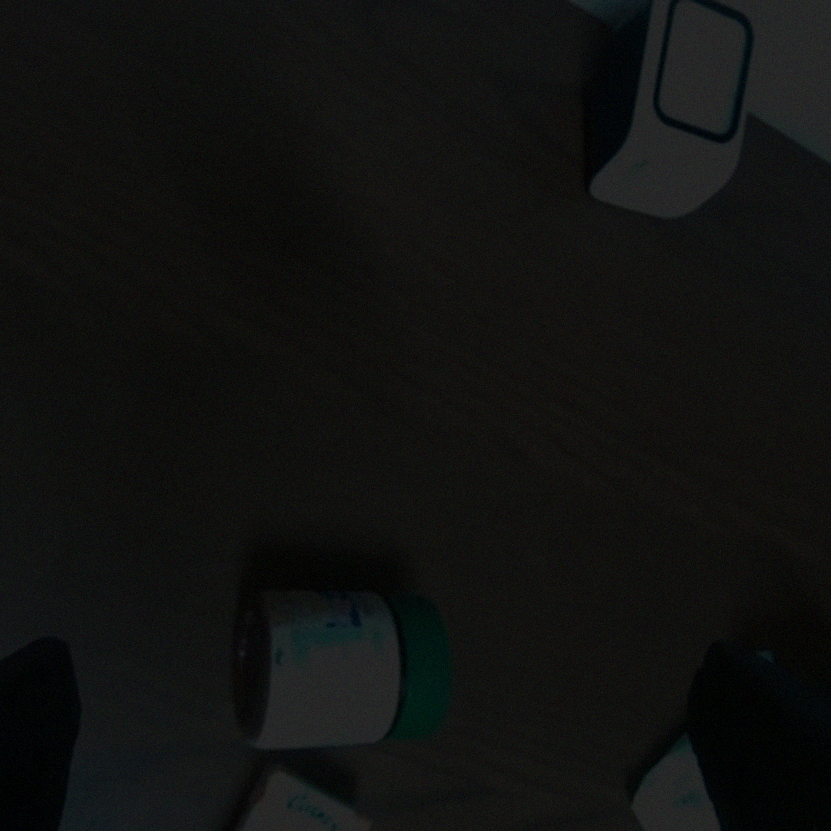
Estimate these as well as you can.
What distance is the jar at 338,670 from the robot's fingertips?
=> Around 23 cm, I'd say.
